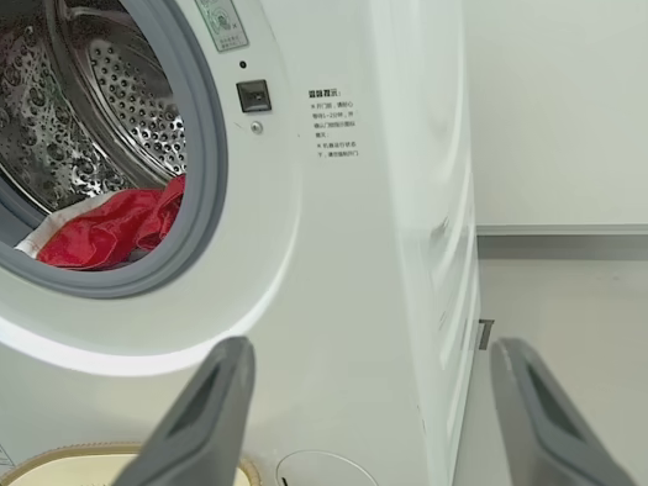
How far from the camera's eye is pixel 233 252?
0.503 meters

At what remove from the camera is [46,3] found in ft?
2.442

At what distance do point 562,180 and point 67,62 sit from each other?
726mm

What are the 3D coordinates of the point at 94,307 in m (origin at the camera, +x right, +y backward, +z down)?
(-0.215, -0.575, 0.060)

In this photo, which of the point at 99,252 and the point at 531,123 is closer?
the point at 99,252

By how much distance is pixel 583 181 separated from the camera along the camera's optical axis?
0.987 meters

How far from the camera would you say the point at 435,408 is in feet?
1.804

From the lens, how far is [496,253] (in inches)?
45.81

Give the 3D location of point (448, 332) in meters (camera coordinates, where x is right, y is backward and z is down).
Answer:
(0.127, -0.618, 0.091)

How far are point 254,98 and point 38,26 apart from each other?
0.427 metres

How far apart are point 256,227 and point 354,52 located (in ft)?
0.506

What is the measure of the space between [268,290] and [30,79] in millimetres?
418

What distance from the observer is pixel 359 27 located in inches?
15.34

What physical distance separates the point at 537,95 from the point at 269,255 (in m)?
0.628

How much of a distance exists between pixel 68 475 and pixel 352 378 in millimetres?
327

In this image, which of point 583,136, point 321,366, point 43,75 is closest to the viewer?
point 321,366

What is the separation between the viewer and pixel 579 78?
923 mm

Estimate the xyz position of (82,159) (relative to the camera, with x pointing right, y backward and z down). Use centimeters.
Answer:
(-27.2, -72.0, -9.1)

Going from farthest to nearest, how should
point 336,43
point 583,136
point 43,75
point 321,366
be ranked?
1. point 583,136
2. point 43,75
3. point 321,366
4. point 336,43

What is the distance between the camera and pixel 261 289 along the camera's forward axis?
1.661 feet

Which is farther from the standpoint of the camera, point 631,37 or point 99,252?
point 631,37

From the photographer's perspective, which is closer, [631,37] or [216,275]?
[216,275]

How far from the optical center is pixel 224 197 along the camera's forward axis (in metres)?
0.488
